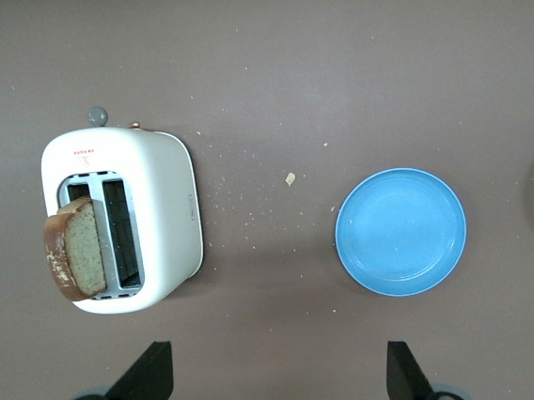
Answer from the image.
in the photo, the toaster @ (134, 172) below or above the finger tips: Above
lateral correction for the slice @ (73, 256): Left
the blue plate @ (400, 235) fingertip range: 43.6 centimeters
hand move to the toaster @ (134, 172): Left: 18.1 centimeters / up: 8.5 centimeters / forward: 25.4 centimeters
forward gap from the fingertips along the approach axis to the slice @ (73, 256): 21.1 centimeters
